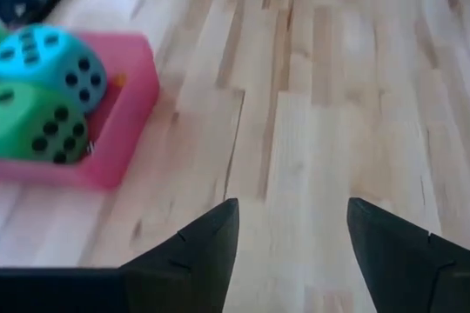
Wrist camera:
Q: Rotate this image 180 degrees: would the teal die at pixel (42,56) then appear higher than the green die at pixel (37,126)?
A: no
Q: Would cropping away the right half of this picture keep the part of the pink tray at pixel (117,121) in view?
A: yes
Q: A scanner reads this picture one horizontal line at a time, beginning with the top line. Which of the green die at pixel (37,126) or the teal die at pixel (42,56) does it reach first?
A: the teal die
